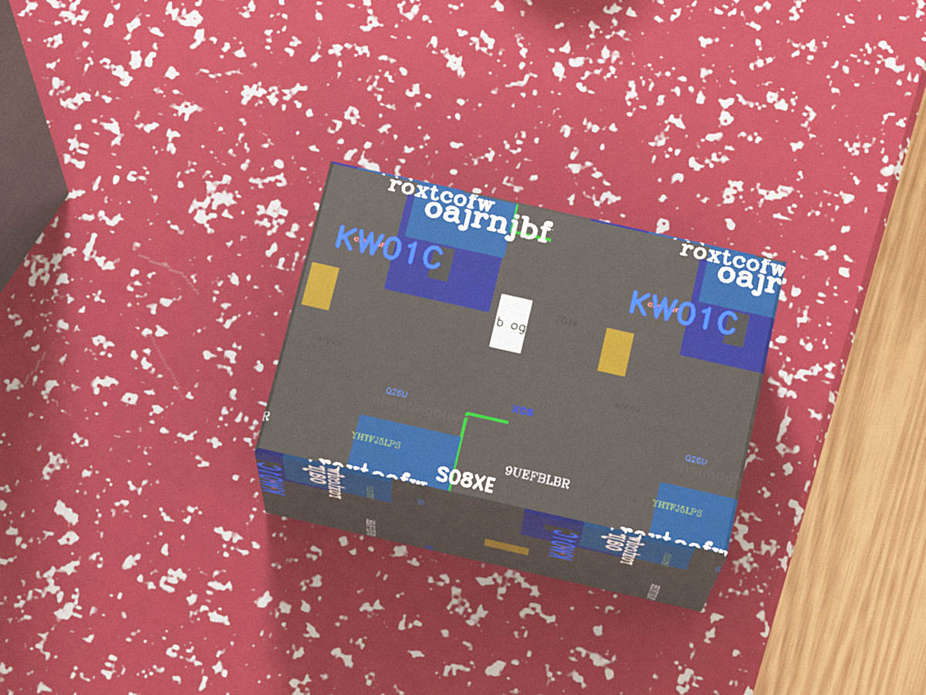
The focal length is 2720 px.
**Is the distance from the camera to point 818,486 smaller than the distance from the camera to the box at 518,386? Reply YES or NO.**
NO.

**Can you tell how far point 237,672 is from the camera?**
62.0 cm.

**How far does point 560,188 lie from the point of view of this shot?**
65.9 cm.

**So is point 737,455 further from the camera than 30 cm, would you say? Reply YES or NO.**
YES.

